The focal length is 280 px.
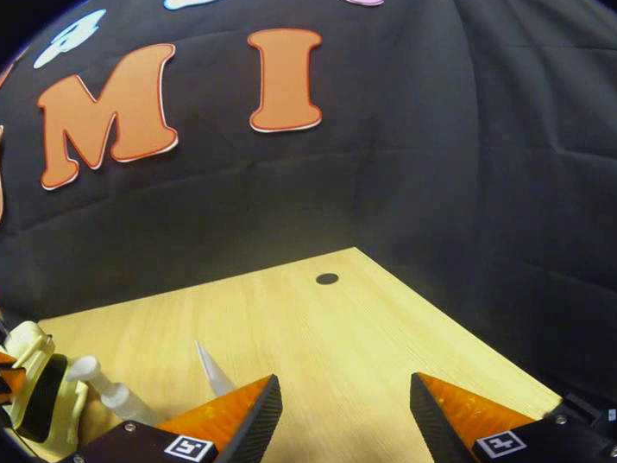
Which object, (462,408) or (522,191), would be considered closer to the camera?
(462,408)

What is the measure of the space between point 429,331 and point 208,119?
634 mm

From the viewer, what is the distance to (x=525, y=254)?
1.757 ft

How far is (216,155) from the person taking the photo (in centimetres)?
56.4

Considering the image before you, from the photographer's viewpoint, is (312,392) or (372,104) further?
(372,104)

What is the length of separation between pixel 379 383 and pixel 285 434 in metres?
0.15

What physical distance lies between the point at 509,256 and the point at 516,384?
0.44m

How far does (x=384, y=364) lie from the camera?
1.151 feet

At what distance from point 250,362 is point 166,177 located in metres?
0.46

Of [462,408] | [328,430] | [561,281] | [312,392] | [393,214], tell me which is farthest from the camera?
[393,214]

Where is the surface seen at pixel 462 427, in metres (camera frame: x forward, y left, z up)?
(0.069, -0.058, -0.085)

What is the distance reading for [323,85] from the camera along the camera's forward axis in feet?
1.86

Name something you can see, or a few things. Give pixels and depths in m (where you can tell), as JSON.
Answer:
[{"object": "wooden table", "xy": [336, 327], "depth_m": 0.459}, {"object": "suitcase", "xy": [34, 350]}, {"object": "pump bottle", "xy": [116, 396]}]

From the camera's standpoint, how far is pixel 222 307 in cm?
57.5

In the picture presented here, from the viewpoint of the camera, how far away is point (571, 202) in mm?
404

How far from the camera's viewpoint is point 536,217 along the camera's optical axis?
0.49 m

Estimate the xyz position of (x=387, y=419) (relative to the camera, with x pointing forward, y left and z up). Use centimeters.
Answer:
(25.2, -9.1, -25.7)

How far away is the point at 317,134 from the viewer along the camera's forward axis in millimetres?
621
